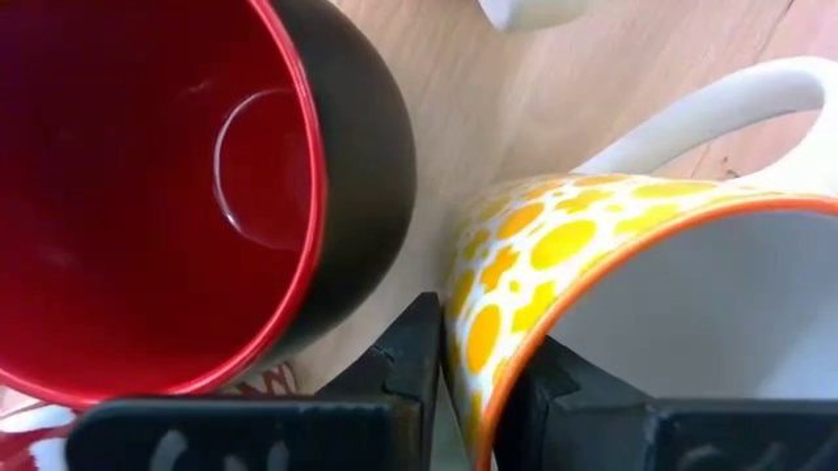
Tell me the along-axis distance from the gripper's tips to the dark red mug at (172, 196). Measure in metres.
Approx. 0.044 metres.
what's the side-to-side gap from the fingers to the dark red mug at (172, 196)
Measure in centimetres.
9.6 centimetres left.
